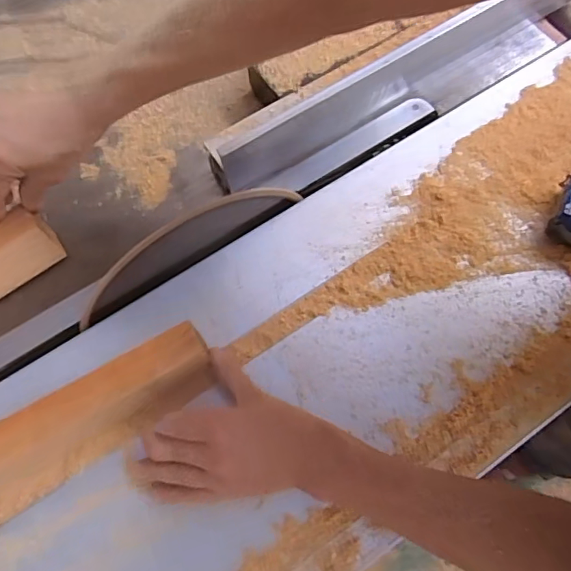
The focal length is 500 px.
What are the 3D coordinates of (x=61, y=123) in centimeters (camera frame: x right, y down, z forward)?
(-19.3, -14.0, 43.0)

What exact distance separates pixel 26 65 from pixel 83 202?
22.9cm

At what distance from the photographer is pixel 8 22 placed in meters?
0.664

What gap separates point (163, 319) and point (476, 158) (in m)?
0.392

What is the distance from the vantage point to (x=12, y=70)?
0.639 metres

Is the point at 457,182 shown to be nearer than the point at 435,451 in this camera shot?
No

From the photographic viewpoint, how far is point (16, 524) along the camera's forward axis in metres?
0.451

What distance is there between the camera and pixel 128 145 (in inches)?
23.12

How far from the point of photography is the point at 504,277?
516 millimetres

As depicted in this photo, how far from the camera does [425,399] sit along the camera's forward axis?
478mm

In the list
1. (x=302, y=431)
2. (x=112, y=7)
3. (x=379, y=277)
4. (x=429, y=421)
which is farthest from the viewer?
(x=112, y=7)

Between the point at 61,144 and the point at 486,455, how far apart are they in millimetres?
470

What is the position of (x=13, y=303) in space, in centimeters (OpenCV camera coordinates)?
(-28.3, 1.8, 52.7)

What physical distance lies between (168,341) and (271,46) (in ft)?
0.850

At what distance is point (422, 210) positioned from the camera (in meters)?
0.544

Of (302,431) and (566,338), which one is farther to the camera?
(566,338)

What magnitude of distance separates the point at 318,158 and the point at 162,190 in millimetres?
182

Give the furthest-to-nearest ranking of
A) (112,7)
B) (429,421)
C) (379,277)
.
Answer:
1. (112,7)
2. (379,277)
3. (429,421)

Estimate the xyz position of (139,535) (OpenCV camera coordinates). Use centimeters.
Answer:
(-12.6, 21.6, 44.1)

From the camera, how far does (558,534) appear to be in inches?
13.41

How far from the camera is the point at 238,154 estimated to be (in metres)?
0.497

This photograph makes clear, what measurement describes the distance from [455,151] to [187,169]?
0.310 m

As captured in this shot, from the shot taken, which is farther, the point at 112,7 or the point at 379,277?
the point at 112,7
